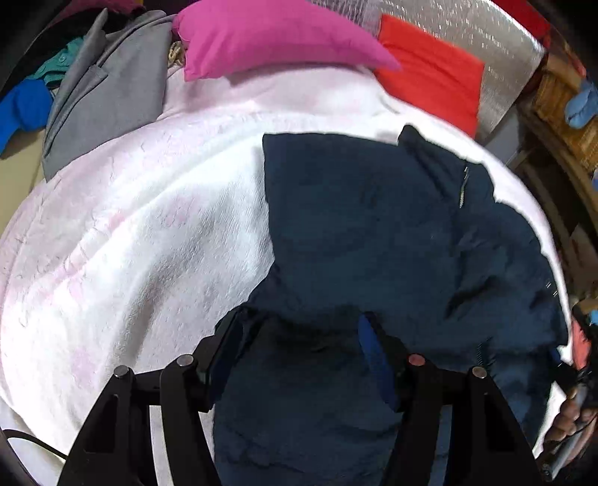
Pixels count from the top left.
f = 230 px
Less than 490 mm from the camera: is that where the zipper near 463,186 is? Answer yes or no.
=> Yes.
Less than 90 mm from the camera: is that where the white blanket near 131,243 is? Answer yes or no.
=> No.
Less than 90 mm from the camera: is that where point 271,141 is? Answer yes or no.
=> No.
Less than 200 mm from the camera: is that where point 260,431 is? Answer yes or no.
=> Yes.
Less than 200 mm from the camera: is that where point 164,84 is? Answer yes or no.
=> No.
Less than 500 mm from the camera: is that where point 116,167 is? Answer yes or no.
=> Yes.
